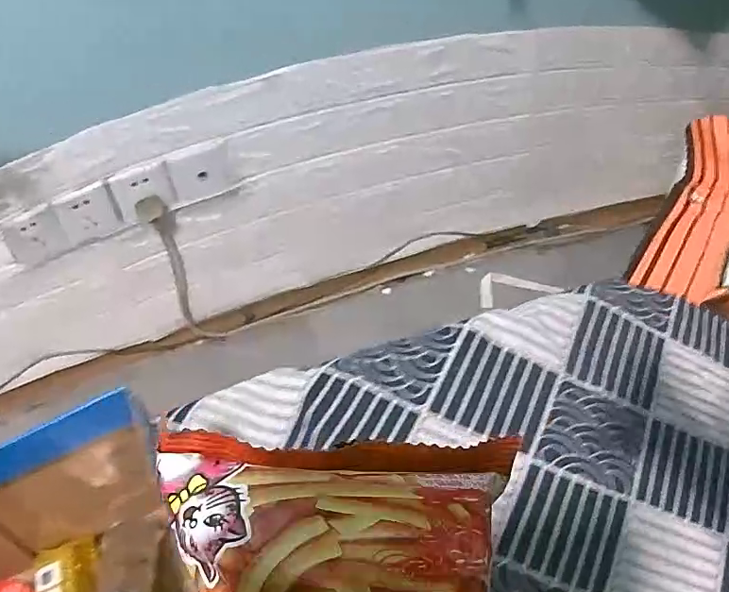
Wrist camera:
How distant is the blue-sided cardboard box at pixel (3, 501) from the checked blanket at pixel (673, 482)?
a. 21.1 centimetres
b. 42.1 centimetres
b
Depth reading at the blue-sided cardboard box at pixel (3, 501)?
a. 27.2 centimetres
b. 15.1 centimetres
a
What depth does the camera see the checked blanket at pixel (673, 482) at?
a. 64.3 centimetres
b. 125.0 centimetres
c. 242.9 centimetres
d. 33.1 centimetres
d
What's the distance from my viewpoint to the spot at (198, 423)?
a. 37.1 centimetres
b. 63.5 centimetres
a
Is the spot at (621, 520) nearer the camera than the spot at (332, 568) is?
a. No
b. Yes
a
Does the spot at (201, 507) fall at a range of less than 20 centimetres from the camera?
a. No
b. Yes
b
